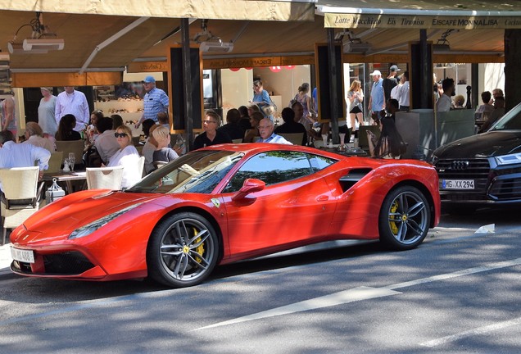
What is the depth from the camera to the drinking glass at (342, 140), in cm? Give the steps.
Edges: (342, 133), (342, 150)
Physical span across the line of sight ≈ 29.4 cm
Span in pixels = 150 − 133 = 17 px
Focal length ≈ 880 px
Depth = focal length × physical span / span in pixels = 880 × 29.4 / 17 = 1521.9 cm
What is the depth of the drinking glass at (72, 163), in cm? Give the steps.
Edges: (72, 152), (72, 171)
Physical span across the line of sight ≈ 27.9 cm
Span in pixels = 171 − 152 = 19 px
Depth = focal length × physical span / span in pixels = 880 × 27.9 / 19 = 1292.2 cm
